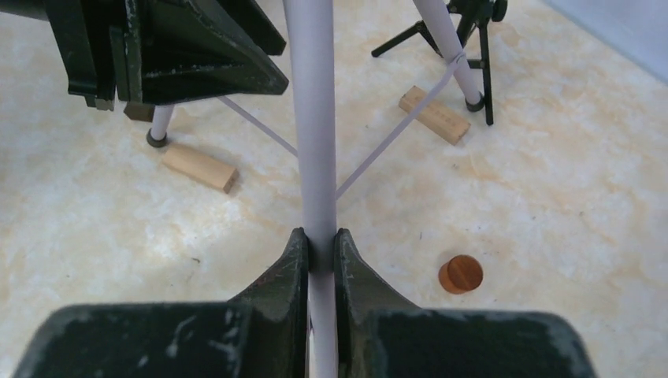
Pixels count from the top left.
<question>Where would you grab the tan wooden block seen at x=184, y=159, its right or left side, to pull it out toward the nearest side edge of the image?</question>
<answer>left</answer>
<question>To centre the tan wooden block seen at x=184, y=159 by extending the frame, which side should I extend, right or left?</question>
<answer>left</answer>
